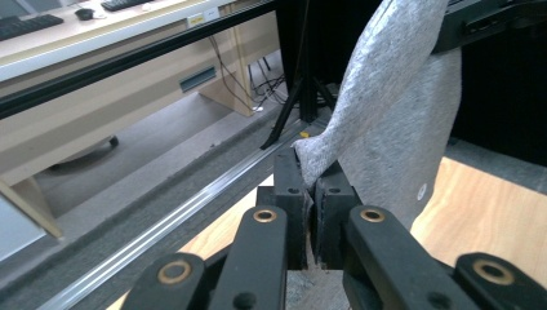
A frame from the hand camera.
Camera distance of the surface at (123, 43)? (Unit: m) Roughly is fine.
1.08 meters

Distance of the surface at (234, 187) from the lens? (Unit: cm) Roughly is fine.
134 centimeters

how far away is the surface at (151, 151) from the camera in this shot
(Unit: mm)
1598 millimeters

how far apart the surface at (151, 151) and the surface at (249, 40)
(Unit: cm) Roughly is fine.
84 centimeters

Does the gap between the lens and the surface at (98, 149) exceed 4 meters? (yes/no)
No

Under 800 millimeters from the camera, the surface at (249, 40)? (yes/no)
No

